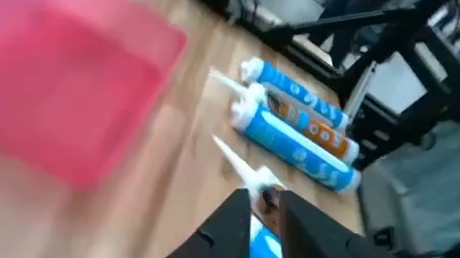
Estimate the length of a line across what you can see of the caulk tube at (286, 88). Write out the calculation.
True span ≈ 23.2 cm
Opposite edges: (241, 64), (349, 121)
Span in pixels = √((349 - 241)² + (121 - 64)²) = 122 px
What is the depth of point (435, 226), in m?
2.332
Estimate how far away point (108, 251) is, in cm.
30.0
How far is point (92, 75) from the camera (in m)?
0.409
